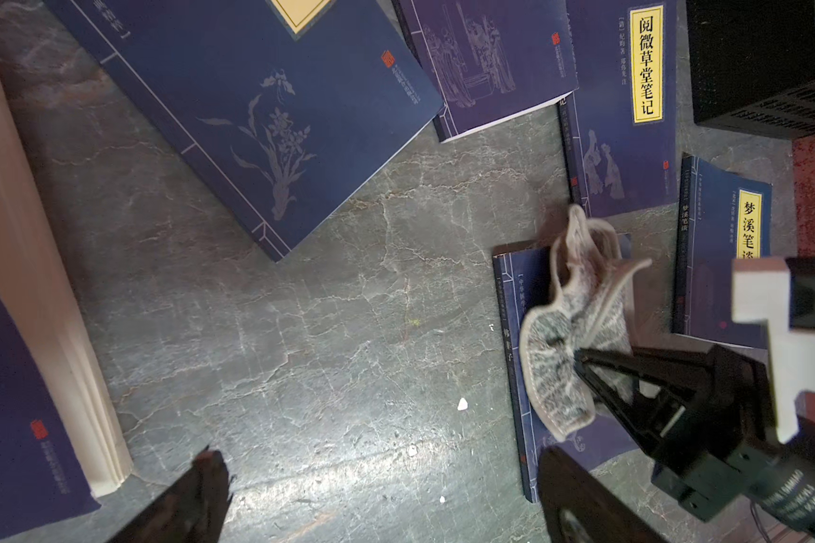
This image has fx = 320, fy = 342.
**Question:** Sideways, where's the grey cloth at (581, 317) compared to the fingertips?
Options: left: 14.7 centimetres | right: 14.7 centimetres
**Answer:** right: 14.7 centimetres

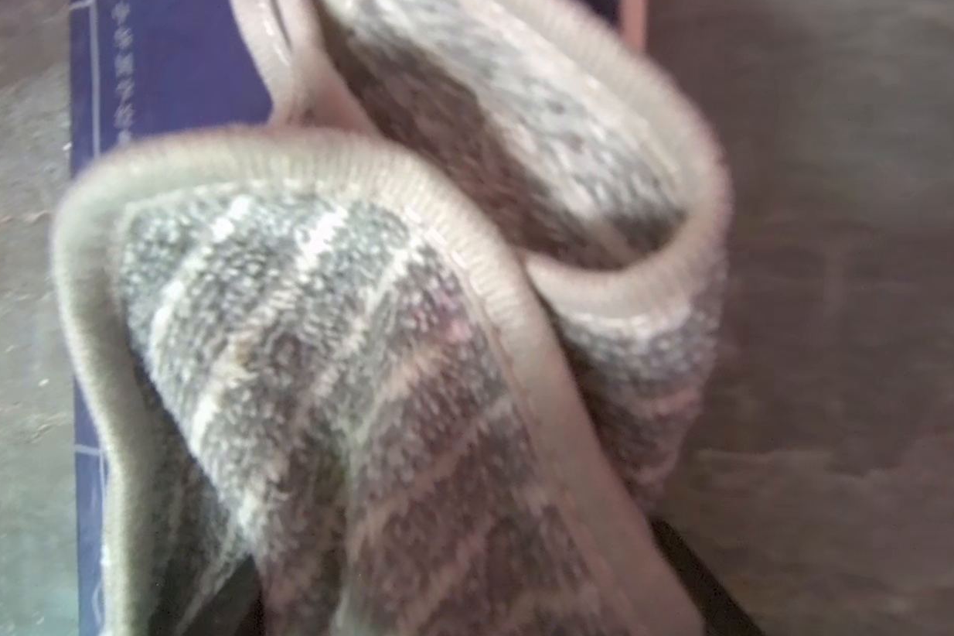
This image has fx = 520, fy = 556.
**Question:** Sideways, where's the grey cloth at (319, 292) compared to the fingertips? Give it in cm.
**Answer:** left: 2.0 centimetres

